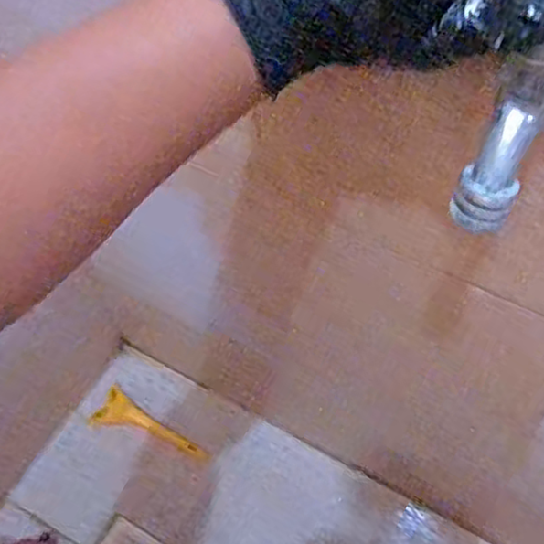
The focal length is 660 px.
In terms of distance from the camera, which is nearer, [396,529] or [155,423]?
[396,529]

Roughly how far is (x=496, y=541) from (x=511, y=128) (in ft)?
2.085

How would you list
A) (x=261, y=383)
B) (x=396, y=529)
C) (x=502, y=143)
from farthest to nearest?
1. (x=261, y=383)
2. (x=396, y=529)
3. (x=502, y=143)

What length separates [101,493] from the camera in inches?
31.32

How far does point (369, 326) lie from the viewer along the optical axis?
0.810m

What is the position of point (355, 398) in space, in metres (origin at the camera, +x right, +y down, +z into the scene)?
(0.103, 0.156, 0.812)

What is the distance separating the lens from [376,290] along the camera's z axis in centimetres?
80.9

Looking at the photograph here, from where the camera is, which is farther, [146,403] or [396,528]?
[146,403]

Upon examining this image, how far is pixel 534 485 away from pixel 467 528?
9.0 cm

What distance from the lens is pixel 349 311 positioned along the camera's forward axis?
0.814 meters

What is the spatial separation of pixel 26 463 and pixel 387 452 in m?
0.432

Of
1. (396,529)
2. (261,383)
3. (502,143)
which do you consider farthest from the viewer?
(261,383)

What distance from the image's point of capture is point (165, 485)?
0.796 m

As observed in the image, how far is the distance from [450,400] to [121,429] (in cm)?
40.5

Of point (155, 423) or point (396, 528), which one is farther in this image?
point (155, 423)

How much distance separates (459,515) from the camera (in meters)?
0.744

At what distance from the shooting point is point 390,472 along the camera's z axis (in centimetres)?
78.5

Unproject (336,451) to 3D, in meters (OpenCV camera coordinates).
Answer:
(0.079, 0.221, 0.807)

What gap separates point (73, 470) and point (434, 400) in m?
0.441

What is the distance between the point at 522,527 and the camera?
0.719 metres

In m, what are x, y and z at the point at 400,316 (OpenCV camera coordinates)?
(0.157, 0.055, 0.804)

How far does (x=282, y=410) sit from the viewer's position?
0.823 meters

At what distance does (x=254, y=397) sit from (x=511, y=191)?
63.0 cm
